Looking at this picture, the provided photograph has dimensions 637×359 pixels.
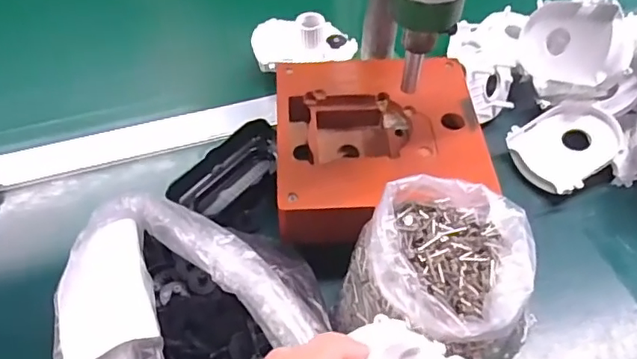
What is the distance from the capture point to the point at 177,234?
0.35 meters

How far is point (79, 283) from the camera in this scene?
333 millimetres

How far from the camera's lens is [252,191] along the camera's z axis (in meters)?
0.44

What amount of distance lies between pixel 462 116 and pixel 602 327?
0.18 metres

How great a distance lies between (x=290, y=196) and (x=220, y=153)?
0.378ft

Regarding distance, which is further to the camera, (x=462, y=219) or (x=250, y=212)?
(x=250, y=212)

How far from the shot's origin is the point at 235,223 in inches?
17.06

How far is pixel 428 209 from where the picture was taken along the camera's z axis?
0.38 meters

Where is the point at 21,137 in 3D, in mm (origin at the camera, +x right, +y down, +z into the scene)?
(-1081, -151, 2052)

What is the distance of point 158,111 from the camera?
207.4 cm

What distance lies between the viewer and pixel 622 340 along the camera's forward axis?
0.40 metres

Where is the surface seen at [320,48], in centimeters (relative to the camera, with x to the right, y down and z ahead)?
(0.2, -12.3, 53.9)

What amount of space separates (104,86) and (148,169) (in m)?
1.75

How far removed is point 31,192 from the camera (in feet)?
1.54

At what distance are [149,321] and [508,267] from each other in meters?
0.21

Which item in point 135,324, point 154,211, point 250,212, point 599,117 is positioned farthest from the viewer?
point 599,117

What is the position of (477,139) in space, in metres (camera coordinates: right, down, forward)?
(0.116, -0.029, 0.421)

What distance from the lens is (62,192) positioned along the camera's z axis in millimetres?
466

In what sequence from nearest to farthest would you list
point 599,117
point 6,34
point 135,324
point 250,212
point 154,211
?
point 135,324 → point 154,211 → point 250,212 → point 599,117 → point 6,34

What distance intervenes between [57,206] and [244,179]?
0.502ft

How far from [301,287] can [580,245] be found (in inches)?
9.14

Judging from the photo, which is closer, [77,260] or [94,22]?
[77,260]

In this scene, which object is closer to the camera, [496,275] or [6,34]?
[496,275]
